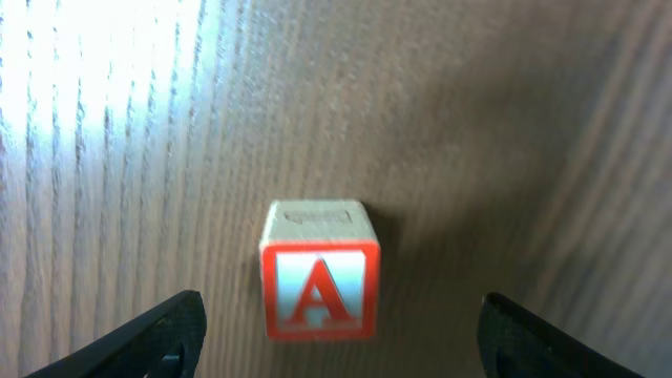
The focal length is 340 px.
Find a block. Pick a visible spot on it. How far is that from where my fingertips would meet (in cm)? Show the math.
Where the fingertips would meet: at (335, 310), depth ≈ 9.5 cm
Block: at (318, 246), depth ≈ 8.7 cm
Ahead = object depth - fingertip depth = 8.7 - 9.5 = -0.8 cm
Right of the fingertips ≈ -0.4 cm
Down from the fingertips ≈ -1.9 cm
Distance = √(ahead² + right² + down²) = √((-0.8)² + (-0.4)² + (-1.9)²) = 2.1 cm
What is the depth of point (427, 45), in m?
0.10
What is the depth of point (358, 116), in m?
0.11
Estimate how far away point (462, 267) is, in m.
0.13
